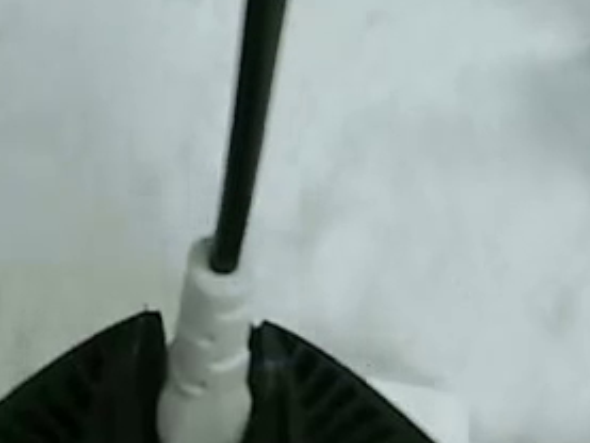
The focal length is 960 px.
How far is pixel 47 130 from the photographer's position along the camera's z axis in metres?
0.20

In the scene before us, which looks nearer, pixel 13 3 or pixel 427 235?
pixel 427 235

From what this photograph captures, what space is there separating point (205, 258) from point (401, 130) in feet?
0.29

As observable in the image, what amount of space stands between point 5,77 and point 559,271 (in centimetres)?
11.9

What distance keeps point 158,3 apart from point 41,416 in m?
0.13

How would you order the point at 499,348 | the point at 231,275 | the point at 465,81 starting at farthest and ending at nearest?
the point at 465,81 > the point at 499,348 > the point at 231,275

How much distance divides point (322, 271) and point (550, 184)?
0.05 m

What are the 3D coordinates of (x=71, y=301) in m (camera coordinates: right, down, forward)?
(-0.042, 0.015, 0.179)

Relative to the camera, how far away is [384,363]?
0.561 feet

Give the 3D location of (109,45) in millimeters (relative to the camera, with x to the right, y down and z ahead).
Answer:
(-40, -38, 207)

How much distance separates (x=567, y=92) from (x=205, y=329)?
10.8cm

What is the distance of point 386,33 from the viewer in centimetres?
20.8

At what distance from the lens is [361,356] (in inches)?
6.77

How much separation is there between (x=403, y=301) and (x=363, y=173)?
28mm

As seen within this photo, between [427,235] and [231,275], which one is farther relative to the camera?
[427,235]

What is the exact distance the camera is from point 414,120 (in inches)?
7.73

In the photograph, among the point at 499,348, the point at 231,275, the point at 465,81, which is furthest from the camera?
the point at 465,81

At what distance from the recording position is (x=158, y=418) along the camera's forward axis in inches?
5.07

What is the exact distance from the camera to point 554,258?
0.586 feet

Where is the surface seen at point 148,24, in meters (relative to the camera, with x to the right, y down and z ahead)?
(-0.032, -0.043, 0.210)

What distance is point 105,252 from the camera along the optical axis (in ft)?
0.60

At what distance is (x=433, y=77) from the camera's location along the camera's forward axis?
201 millimetres
